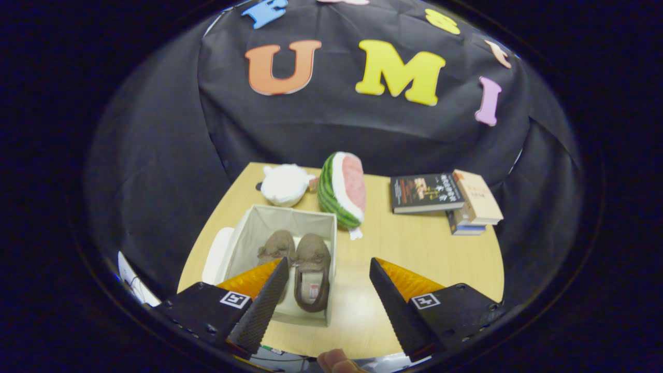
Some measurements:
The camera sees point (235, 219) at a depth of 48 cm.
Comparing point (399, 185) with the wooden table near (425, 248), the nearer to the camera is the wooden table near (425, 248).
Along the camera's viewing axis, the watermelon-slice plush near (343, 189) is 44 cm out.
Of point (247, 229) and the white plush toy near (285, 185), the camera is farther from the white plush toy near (285, 185).
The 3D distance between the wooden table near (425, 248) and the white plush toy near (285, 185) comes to 49 cm.
